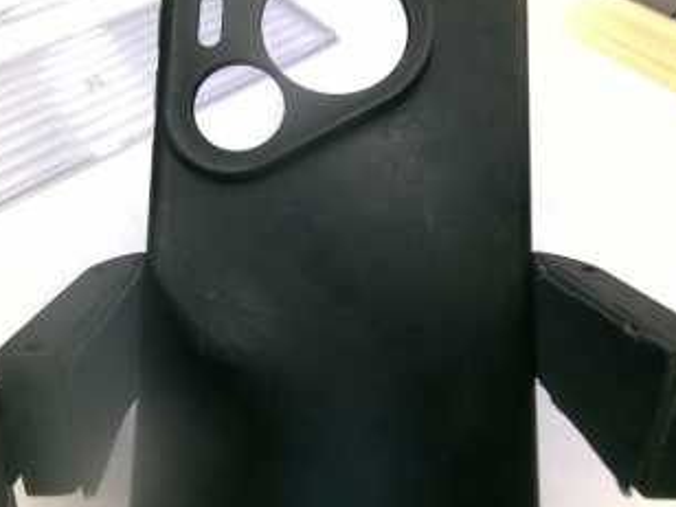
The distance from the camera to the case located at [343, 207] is 80 millimeters.
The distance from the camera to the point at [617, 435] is 72 millimeters.
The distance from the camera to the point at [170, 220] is 78 millimeters.
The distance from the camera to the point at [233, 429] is 76 millimeters.
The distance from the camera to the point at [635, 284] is 192 millimeters.
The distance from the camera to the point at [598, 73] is 257 millimeters.
